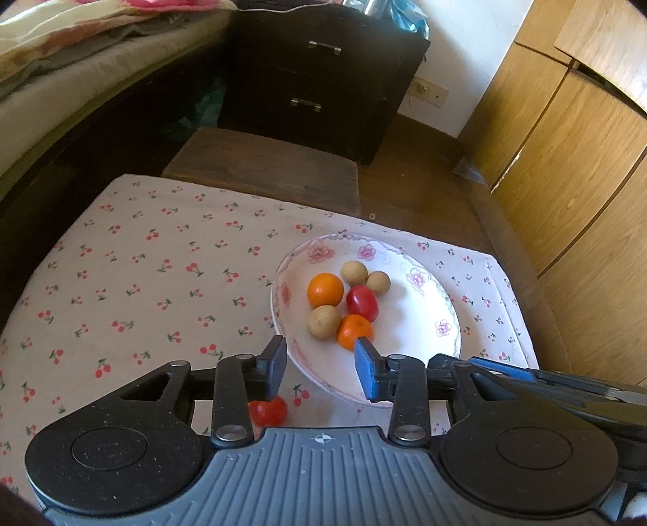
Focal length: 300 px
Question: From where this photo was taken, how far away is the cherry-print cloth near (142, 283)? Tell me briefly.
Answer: Roughly 241 mm.

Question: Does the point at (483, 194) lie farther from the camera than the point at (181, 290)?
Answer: Yes

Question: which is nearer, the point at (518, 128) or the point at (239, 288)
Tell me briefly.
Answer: The point at (239, 288) is the nearer one.

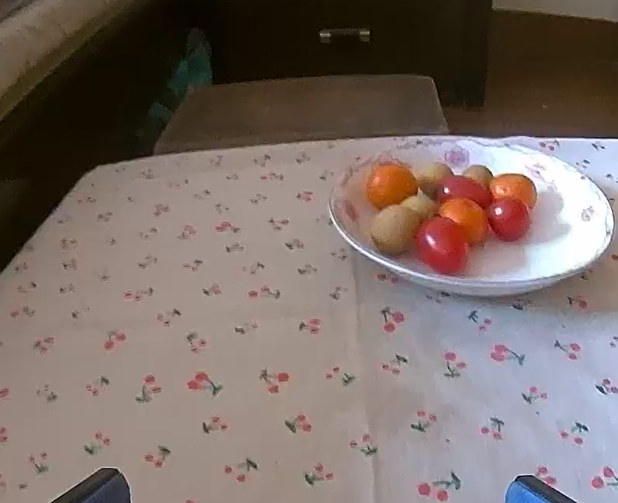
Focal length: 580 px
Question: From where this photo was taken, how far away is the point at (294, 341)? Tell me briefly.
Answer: Roughly 315 mm.

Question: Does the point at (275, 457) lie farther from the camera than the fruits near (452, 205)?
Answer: No

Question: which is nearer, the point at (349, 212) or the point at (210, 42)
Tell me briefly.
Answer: The point at (349, 212) is the nearer one.

